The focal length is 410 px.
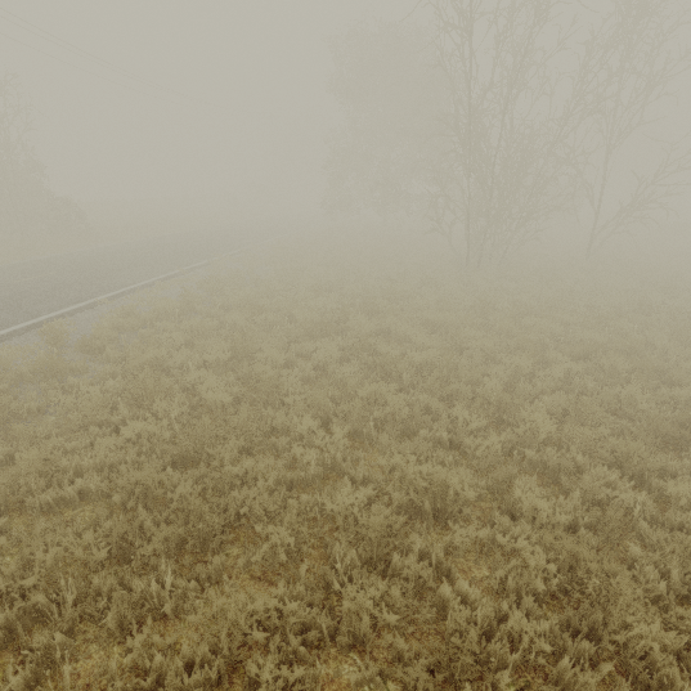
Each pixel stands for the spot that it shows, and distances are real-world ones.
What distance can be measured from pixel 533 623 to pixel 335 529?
7.13 feet

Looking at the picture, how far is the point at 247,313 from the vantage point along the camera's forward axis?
11.0 metres

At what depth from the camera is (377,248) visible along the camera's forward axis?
22.1m

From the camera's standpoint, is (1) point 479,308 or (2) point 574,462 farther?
(1) point 479,308

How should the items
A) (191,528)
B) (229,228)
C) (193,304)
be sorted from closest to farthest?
(191,528) < (193,304) < (229,228)

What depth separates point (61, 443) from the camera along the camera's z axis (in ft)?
18.6

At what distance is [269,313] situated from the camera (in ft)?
37.8

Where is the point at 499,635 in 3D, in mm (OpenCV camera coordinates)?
(1325, 2505, 3634)

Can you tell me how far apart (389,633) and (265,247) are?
22.6m

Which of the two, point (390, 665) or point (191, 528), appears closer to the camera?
point (390, 665)

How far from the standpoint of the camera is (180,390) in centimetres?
731

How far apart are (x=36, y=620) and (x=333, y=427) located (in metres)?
3.83

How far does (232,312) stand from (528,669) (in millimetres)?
10128

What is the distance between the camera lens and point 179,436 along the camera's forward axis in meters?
5.90

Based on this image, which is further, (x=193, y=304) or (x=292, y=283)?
(x=292, y=283)

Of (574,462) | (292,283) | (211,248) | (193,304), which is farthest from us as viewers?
(211,248)

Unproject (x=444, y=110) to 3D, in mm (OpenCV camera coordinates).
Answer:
(6667, -16021, 28562)

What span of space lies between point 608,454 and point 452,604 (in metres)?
3.60

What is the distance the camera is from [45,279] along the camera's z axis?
13700 mm

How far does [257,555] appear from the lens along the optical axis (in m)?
4.07

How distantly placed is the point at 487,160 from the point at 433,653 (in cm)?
1803
